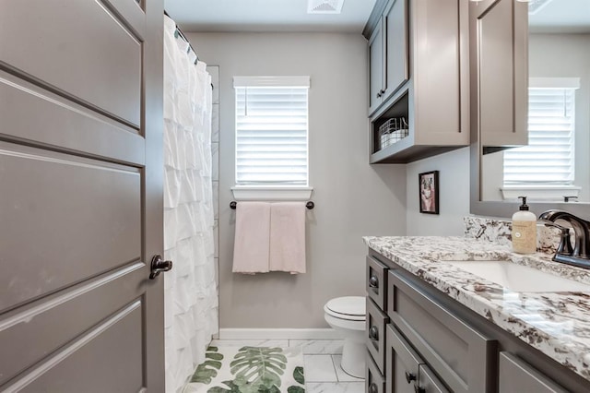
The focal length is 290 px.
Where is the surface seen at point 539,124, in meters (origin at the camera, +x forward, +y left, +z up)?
(1.09, -0.93, 0.27)

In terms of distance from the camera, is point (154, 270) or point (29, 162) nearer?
point (29, 162)

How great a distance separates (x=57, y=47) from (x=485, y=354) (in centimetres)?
105

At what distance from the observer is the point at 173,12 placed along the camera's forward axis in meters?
2.05

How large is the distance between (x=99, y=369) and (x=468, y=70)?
1.87 metres

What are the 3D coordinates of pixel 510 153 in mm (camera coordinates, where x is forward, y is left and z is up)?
(1230, -922, 184)

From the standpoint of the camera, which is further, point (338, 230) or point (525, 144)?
point (338, 230)

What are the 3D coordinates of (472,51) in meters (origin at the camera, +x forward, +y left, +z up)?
(1.42, -0.88, 0.72)

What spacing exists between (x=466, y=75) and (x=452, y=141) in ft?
1.11

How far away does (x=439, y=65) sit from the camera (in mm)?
1447

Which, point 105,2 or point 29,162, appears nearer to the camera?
point 29,162

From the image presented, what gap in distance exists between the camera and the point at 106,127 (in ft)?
2.45

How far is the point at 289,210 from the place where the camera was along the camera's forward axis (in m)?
2.22

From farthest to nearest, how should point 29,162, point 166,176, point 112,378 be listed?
1. point 166,176
2. point 112,378
3. point 29,162

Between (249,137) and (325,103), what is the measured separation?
0.68 metres

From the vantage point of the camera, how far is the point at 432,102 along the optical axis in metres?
1.45

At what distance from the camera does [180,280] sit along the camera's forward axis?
5.06ft

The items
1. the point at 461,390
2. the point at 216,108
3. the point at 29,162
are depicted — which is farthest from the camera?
the point at 216,108

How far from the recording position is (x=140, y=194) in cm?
93

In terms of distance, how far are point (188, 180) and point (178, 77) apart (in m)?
0.54

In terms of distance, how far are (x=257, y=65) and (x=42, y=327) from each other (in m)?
2.18

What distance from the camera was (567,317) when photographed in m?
0.51

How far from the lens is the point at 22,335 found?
0.50 metres
